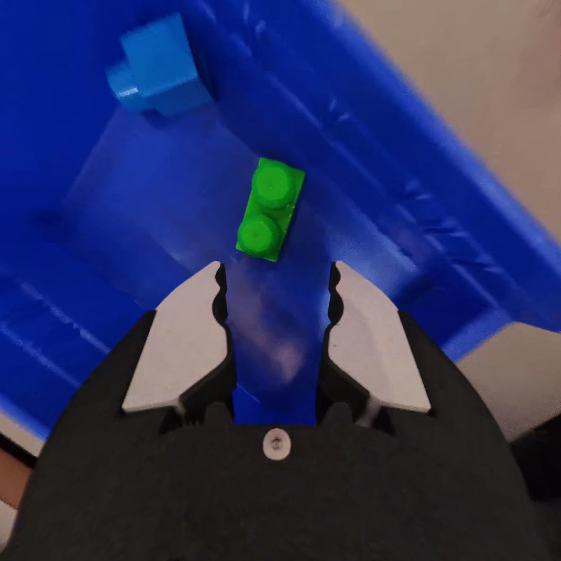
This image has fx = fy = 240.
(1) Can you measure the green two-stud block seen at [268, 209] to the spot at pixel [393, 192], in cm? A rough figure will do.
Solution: 8 cm.
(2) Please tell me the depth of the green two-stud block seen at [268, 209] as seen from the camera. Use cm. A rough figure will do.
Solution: 16 cm.
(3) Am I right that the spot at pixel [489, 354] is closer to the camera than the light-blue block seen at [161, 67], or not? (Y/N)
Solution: N.
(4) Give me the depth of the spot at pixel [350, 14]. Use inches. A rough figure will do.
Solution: 6 in.
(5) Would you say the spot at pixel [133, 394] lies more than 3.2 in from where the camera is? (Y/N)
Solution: N.
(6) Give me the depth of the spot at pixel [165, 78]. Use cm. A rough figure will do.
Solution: 13 cm.
